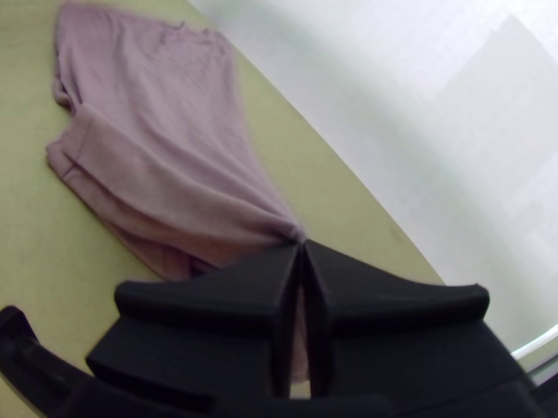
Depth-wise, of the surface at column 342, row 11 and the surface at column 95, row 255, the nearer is the surface at column 95, row 255.
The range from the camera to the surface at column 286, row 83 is 61 cm.
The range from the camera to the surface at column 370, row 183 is 57 cm.
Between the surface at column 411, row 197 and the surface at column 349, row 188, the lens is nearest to the surface at column 349, row 188.
